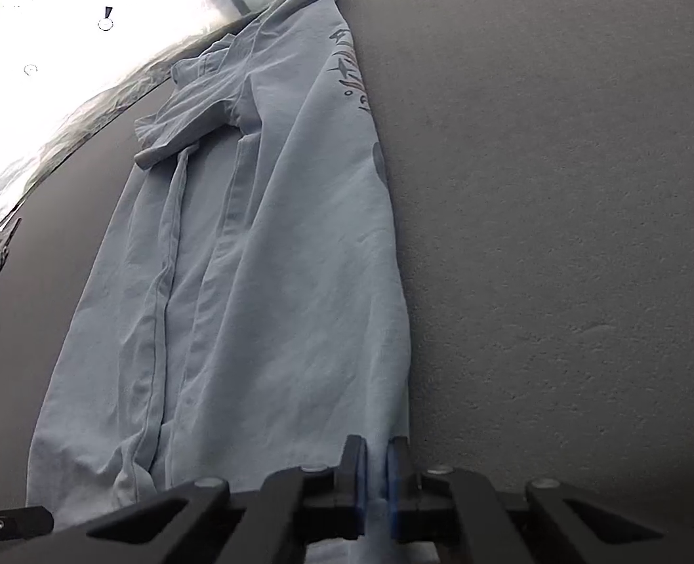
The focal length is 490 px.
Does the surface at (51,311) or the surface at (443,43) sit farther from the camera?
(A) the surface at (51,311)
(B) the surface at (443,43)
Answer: A
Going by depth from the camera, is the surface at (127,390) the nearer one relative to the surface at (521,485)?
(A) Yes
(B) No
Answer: B
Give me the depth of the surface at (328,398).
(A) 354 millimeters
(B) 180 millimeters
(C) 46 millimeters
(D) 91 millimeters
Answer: B
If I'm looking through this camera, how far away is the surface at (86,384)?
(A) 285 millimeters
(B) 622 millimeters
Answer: A
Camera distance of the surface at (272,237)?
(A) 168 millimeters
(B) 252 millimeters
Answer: B
